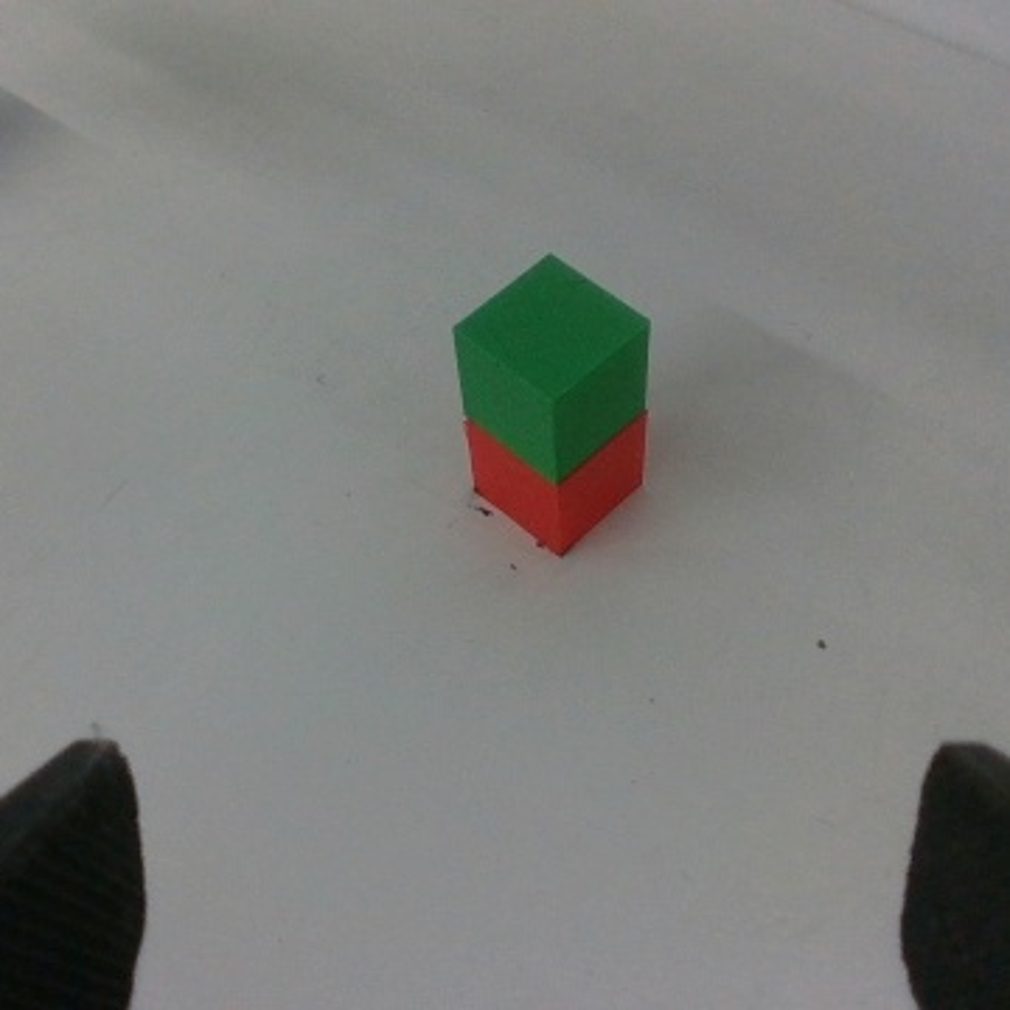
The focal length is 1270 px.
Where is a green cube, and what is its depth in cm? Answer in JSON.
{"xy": [554, 340], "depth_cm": 43.6}
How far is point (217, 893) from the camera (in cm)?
44.7
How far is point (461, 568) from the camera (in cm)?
50.6
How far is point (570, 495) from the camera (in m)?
0.477
